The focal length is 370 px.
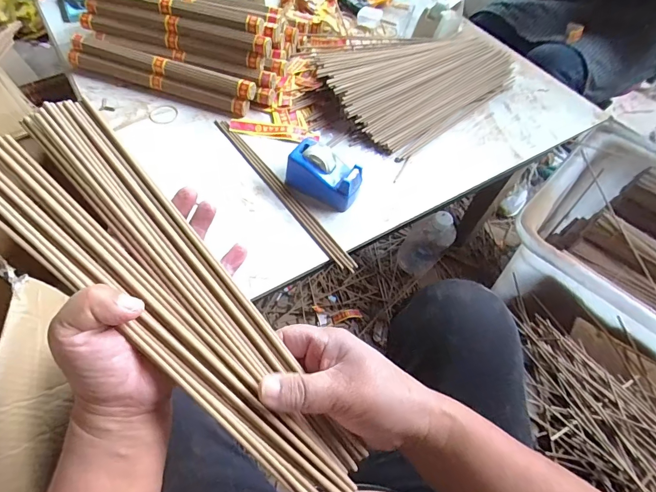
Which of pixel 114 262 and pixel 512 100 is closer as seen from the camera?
pixel 114 262

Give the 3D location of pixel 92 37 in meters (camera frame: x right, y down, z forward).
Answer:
(-0.383, -0.337, 0.569)

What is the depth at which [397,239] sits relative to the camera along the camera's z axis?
0.999 metres

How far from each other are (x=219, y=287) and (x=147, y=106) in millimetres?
461

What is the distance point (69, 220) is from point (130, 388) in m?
0.111

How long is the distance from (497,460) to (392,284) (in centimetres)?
68.8

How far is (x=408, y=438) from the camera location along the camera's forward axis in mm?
242

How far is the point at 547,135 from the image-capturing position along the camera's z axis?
0.650 meters

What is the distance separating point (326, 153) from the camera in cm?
49.3

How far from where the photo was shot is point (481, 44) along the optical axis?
700 mm

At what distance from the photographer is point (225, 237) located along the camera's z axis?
45.9 centimetres

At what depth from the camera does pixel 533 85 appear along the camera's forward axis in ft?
2.370

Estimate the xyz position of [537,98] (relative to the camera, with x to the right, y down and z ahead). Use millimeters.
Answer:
(373, -266, 703)

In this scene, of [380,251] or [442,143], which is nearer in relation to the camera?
[442,143]

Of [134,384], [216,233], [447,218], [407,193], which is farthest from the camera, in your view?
[447,218]

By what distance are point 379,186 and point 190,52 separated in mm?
373

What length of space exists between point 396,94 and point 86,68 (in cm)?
51.4

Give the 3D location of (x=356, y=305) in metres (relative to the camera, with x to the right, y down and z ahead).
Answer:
(0.064, 0.143, 0.903)

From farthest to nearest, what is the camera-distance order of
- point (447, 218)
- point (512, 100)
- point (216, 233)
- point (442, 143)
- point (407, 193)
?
point (447, 218), point (512, 100), point (442, 143), point (407, 193), point (216, 233)

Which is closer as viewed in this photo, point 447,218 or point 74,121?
point 74,121

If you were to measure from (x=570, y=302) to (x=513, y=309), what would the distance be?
10.3 cm

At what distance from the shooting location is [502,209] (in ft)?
3.504

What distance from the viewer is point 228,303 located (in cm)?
25.0
